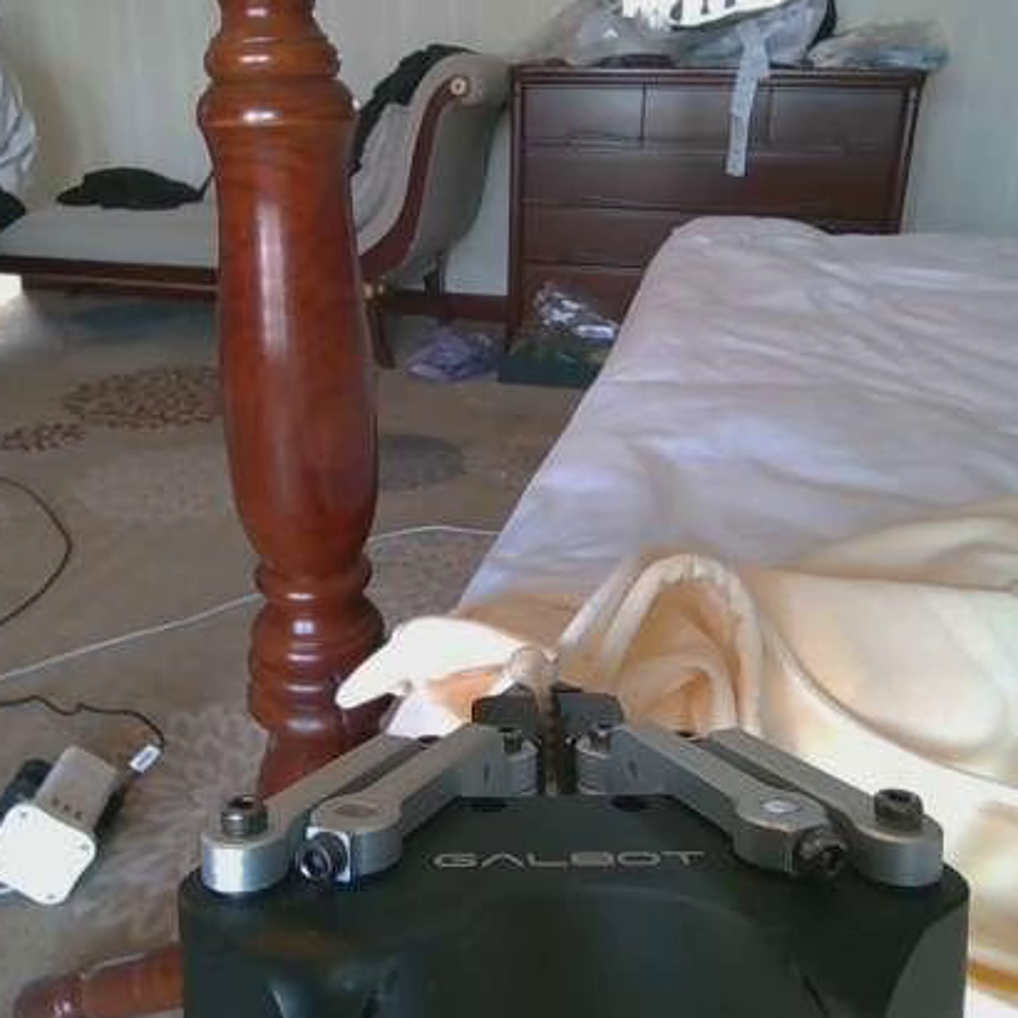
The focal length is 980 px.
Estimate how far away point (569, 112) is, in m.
2.92
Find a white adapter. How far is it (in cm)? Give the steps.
Pixel: (38, 852)
Edges: (15, 890), (99, 758)
Size in pixels = √((99 - 15)² + (890 - 758)²) = 156 px
Actual size ≈ 17.1 cm
Depth = focal length × actual size / size in pixels = 980 × 17.1 / 156 = 107.4 cm
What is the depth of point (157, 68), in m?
3.63
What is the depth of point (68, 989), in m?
0.89
